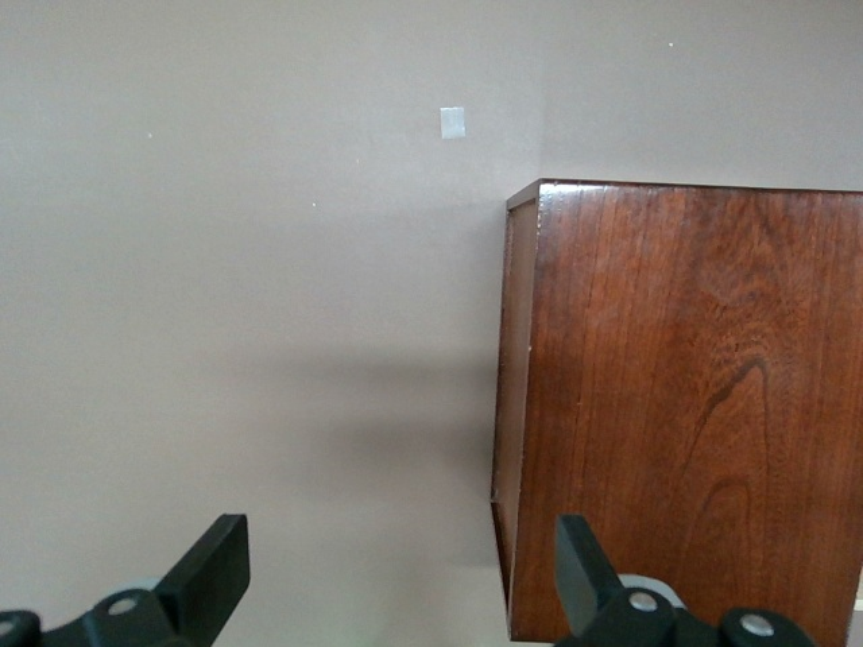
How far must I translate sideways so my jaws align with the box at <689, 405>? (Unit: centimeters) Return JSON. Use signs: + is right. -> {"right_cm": 18.6}
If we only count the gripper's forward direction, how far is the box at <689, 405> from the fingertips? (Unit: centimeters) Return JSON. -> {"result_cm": 19.7}
